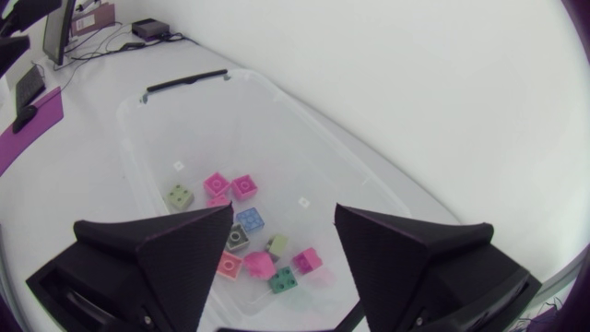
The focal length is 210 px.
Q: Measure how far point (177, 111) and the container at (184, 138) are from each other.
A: 2.1 in.
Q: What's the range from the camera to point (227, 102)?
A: 11.7 in.
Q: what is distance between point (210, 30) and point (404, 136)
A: 28.3 in.
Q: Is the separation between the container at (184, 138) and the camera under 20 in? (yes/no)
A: Yes.
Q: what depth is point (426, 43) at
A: 12.7 in.
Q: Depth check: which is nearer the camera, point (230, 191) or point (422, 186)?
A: Point (230, 191).
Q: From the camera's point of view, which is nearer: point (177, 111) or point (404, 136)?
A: Point (177, 111).
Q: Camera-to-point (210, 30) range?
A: 24.8 in.
